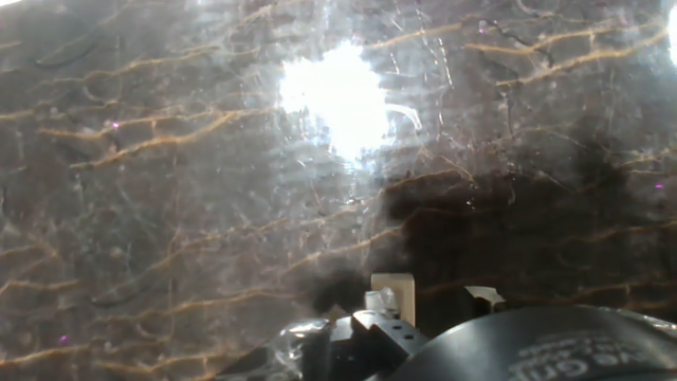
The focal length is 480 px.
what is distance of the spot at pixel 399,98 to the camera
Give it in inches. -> Approx. 11.0 inches
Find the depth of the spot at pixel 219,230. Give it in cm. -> Approx. 29.1 centimeters
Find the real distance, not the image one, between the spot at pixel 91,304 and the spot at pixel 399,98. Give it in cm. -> Approx. 22.7 centimeters
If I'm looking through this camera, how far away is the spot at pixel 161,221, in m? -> Approx. 0.292 meters
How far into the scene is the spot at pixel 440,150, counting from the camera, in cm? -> Approx. 28.1 centimeters
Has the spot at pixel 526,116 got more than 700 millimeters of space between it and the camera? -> Nope
